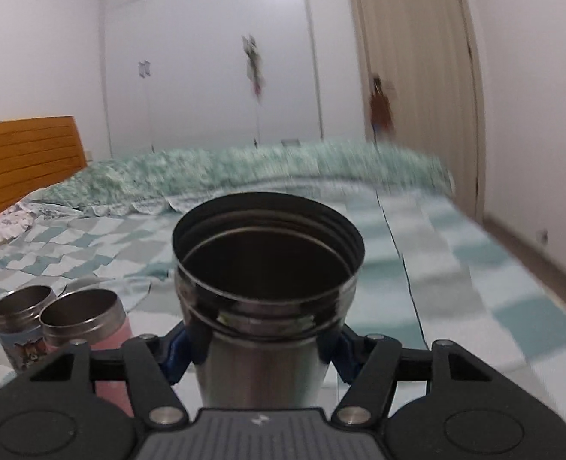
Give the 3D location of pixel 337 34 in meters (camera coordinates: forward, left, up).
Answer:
(1.903, -0.396, 1.361)

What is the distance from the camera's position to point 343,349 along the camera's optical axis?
104 millimetres

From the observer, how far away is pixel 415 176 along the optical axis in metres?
1.006

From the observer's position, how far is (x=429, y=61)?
6.095 feet

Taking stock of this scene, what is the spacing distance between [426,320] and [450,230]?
32.0 cm

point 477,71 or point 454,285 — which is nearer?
point 454,285

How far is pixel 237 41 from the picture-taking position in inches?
78.91

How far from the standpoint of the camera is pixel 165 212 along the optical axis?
1016 millimetres

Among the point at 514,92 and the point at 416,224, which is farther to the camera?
the point at 514,92

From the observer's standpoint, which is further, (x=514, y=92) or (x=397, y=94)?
(x=397, y=94)

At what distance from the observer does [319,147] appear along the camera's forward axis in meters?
1.108

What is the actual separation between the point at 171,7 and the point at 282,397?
9.016ft

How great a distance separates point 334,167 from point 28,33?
7.275 feet

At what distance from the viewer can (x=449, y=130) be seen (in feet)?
6.508

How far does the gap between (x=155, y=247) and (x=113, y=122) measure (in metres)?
2.195

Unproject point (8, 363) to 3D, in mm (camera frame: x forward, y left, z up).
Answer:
(275, 359, -172)

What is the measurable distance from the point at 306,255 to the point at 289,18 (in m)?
2.338

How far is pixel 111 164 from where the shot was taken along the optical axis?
1.329 m

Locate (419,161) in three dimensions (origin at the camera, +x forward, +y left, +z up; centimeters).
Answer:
(105.4, -48.7, 24.6)

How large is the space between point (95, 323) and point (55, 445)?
19.8 centimetres

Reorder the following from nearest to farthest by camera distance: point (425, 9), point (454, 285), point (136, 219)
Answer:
point (454, 285)
point (136, 219)
point (425, 9)

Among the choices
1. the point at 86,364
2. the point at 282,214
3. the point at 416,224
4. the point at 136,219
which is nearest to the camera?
the point at 86,364

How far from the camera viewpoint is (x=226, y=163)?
114.0 centimetres
